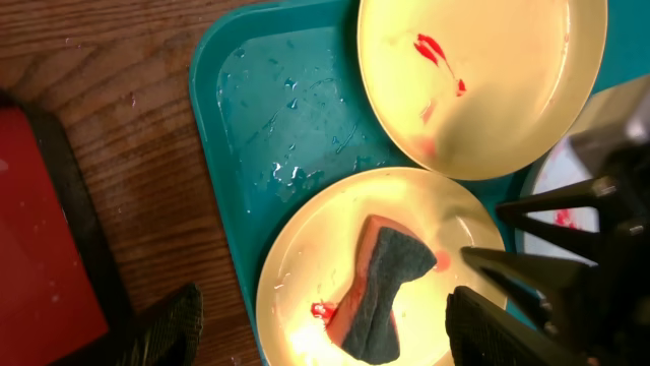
Are the jaws located right of the tray near 291,133 in this frame? (yes/no) Answer: Yes
In the camera image, which side of the gripper is the sponge near 396,258 on: left or right? Answer: Right
Which direction on screen, down or up, brings the tray near 291,133 to the sponge near 396,258? Answer: Down
